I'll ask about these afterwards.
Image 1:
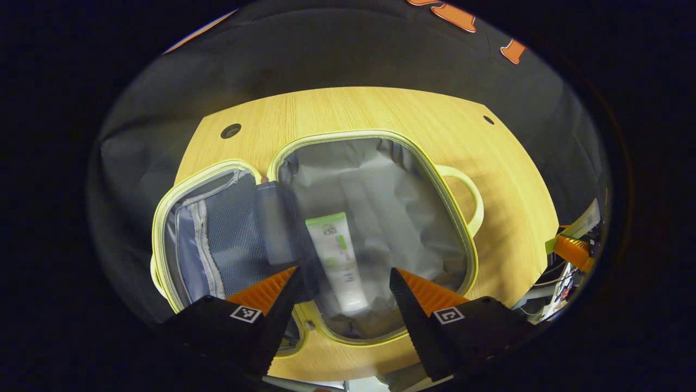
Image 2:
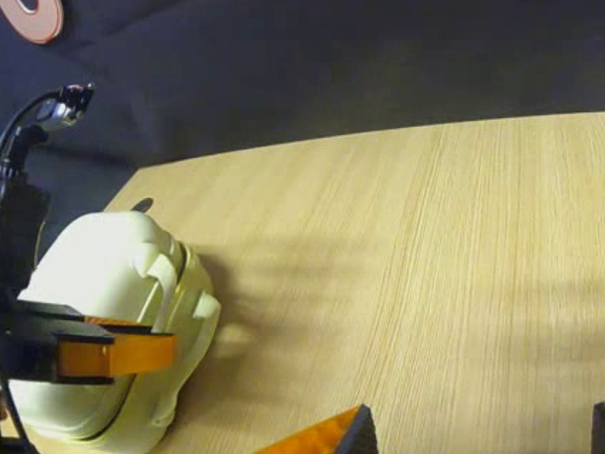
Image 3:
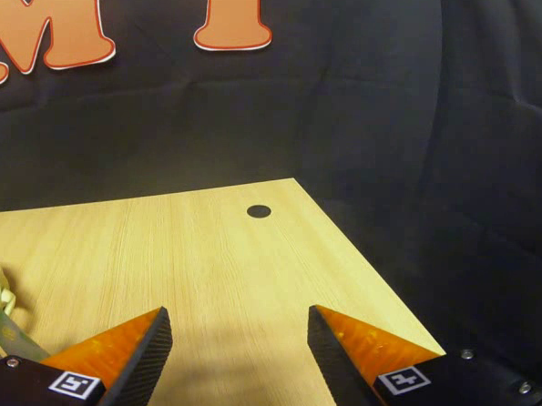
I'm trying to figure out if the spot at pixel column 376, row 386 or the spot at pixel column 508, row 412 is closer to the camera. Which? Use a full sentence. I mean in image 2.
Of the spot at pixel column 376, row 386 and the spot at pixel column 508, row 412, the camera is closer to the spot at pixel column 508, row 412.
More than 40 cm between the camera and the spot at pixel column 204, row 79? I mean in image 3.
yes
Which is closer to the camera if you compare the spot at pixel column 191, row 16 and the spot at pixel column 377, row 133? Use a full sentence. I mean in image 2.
Between the spot at pixel column 191, row 16 and the spot at pixel column 377, row 133, the lens is nearest to the spot at pixel column 191, row 16.
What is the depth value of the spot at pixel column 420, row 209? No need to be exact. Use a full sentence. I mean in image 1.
From where the picture was taken, the spot at pixel column 420, row 209 is about 26 cm away.
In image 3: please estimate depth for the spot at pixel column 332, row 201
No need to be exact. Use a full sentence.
From the lens, the spot at pixel column 332, row 201 is about 88 cm away.
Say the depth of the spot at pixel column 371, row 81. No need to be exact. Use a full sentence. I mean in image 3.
The distance between the lens and the spot at pixel column 371, row 81 is 65 cm.
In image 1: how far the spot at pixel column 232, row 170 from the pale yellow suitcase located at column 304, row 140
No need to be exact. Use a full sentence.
The real-world distance between the spot at pixel column 232, row 170 and the pale yellow suitcase located at column 304, row 140 is approximately 13 cm.
